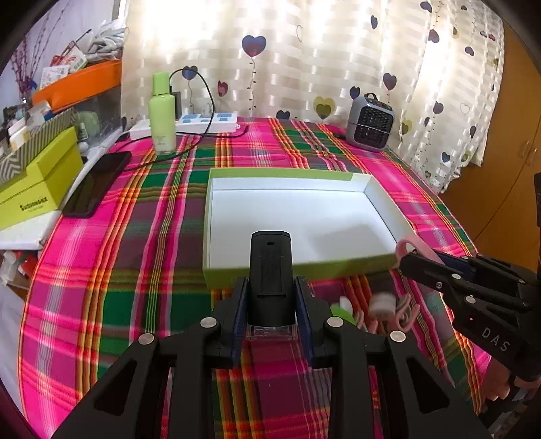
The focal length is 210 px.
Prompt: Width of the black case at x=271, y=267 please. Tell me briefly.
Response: Around 24 mm across.

